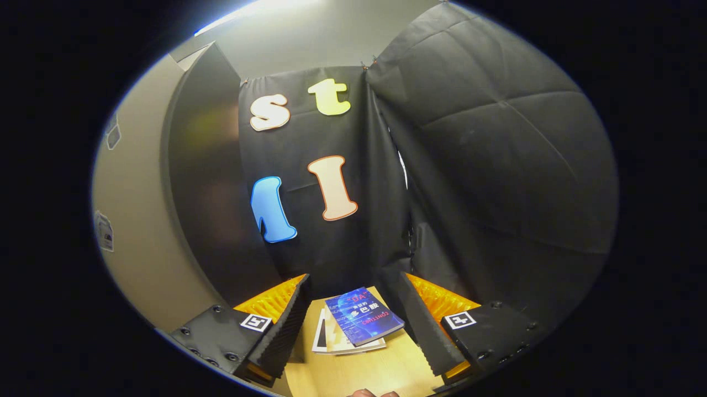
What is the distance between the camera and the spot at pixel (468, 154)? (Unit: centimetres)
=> 39.3 centimetres
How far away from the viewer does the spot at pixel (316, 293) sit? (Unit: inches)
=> 31.0 inches
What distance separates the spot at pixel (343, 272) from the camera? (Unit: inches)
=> 32.6 inches
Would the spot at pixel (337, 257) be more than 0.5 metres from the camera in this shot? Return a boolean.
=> true
